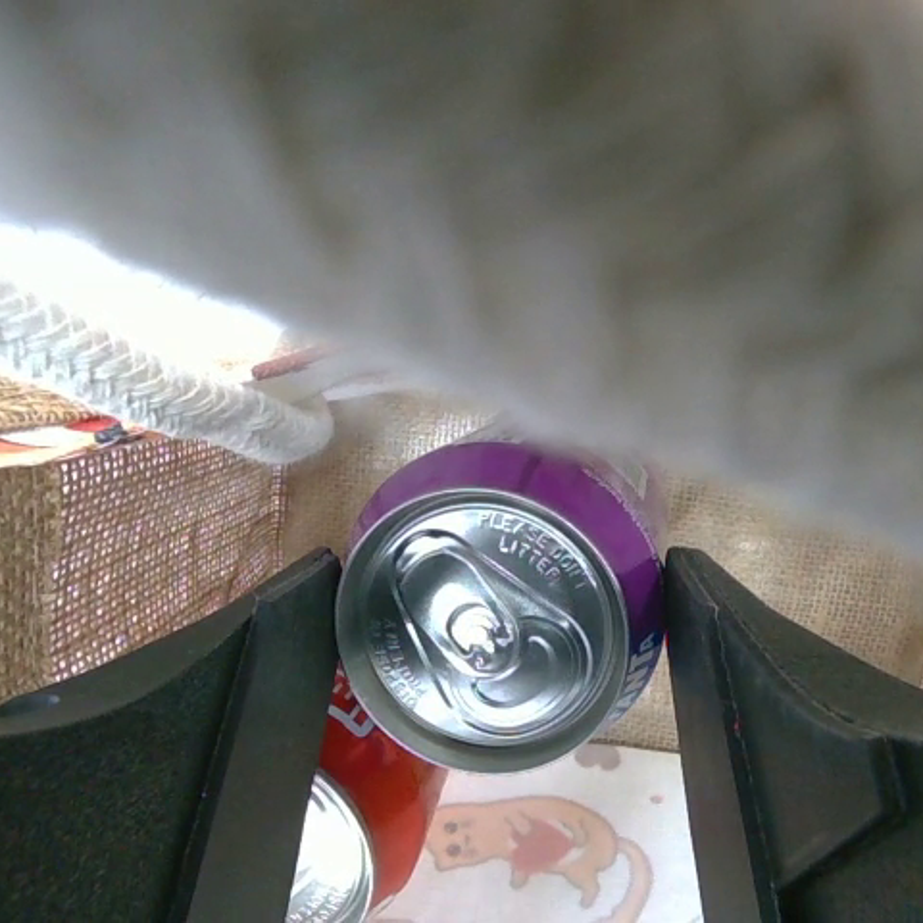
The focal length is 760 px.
How far laterally do the gripper fingers have to travel to be aligned with the red can at pixel (374, 798)?
a) right by 2.6 cm
b) left by 2.6 cm
b)
Measure how far the purple soda can at pixel (498, 616) is from the gripper's fingertips.
a) 4.8 cm
b) 0.6 cm
c) 1.2 cm
d) 2.4 cm
d)
